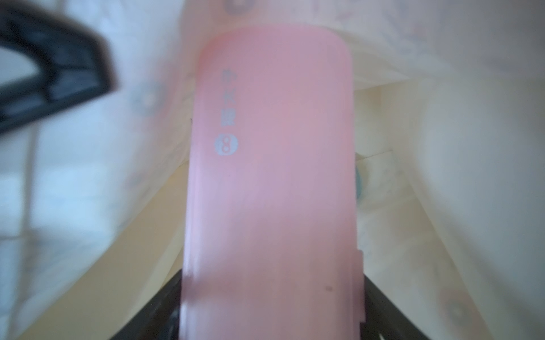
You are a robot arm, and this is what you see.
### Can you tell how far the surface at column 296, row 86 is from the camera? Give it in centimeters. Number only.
7.8

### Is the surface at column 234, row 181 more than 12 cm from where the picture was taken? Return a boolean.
False

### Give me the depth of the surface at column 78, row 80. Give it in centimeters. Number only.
5.2

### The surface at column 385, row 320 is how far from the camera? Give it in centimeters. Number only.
6.5

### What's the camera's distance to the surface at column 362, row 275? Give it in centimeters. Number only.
7.4

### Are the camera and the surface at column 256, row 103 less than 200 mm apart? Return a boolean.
True

